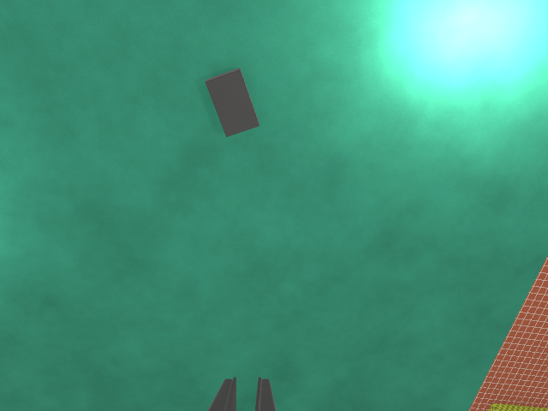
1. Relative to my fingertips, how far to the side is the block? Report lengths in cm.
left 2.1 centimetres
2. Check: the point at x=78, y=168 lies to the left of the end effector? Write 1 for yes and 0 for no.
1
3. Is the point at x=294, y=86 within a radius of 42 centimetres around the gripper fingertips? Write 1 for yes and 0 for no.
1
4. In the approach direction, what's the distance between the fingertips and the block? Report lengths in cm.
approx. 15.5 centimetres
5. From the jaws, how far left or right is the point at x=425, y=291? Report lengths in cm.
right 14.9 centimetres
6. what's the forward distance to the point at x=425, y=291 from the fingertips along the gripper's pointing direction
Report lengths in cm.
approx. 24.1 centimetres
